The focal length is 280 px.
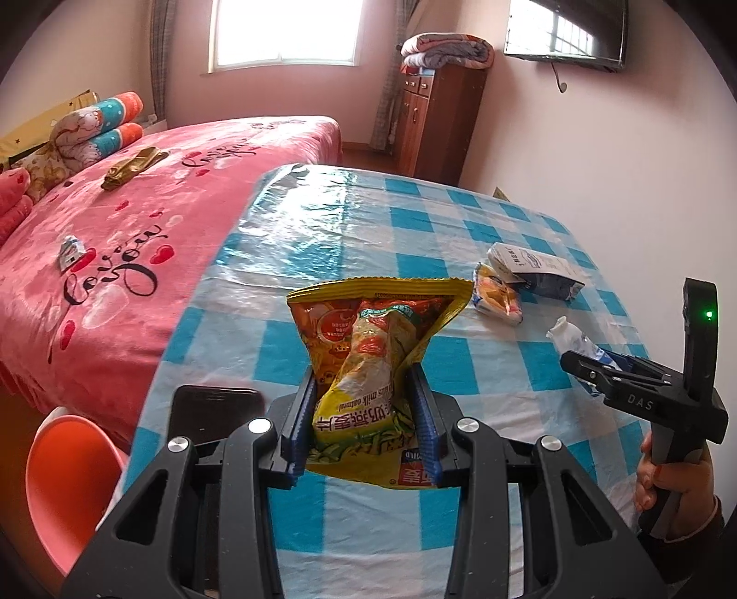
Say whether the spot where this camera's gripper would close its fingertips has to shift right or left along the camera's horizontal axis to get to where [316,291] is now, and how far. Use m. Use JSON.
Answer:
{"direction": "left", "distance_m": 0.020}

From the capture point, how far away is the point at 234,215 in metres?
0.51

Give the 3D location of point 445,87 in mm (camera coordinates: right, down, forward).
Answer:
(451, -1182, 1191)

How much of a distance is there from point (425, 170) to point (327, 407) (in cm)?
176.4

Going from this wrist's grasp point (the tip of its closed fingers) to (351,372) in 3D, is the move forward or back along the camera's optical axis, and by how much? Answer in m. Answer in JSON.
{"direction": "back", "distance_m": 0.035}

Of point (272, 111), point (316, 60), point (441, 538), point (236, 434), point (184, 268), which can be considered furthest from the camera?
point (272, 111)

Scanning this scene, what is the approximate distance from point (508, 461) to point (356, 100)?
109.72 inches

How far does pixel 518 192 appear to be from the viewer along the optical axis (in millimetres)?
1006

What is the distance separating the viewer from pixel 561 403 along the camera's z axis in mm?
197

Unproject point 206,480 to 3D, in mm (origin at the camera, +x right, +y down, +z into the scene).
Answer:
(-47, 53, 61)

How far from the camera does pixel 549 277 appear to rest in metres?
0.28

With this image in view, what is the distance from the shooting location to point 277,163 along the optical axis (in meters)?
0.72

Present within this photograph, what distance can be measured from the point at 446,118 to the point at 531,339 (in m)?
1.58

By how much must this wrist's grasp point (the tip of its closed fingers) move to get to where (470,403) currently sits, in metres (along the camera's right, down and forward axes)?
(0.080, 0.043, 0.062)

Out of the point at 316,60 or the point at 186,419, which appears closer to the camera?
the point at 186,419

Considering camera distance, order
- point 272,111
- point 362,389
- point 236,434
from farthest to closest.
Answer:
point 272,111, point 362,389, point 236,434

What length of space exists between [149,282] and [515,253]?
53.0cm

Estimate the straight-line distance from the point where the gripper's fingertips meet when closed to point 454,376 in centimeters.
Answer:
10.8

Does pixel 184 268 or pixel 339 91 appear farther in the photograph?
pixel 339 91

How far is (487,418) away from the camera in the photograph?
0.18 metres

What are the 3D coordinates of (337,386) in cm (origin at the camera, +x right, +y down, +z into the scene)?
(-0.9, 2.9, 9.4)

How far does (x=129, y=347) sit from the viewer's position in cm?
26.9

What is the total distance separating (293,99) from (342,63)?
57.0 centimetres

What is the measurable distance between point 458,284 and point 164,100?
3.34 meters

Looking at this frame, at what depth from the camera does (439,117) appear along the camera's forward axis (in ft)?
4.39

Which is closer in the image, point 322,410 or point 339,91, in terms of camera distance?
point 322,410

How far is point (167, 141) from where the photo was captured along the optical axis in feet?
3.51
